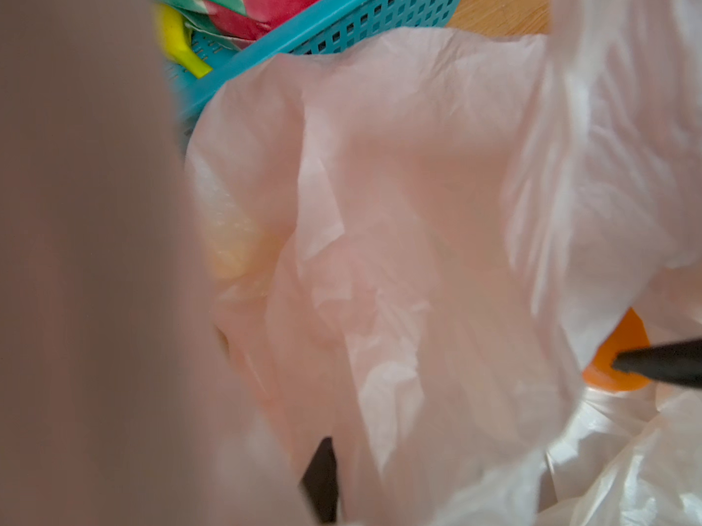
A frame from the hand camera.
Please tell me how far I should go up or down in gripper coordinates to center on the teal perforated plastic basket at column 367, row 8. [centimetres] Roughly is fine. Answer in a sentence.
It's 13 centimeters up.
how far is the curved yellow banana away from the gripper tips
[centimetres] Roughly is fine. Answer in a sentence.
It's 32 centimeters.
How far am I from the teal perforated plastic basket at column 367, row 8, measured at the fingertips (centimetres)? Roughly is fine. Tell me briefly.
Looks like 25 centimeters.
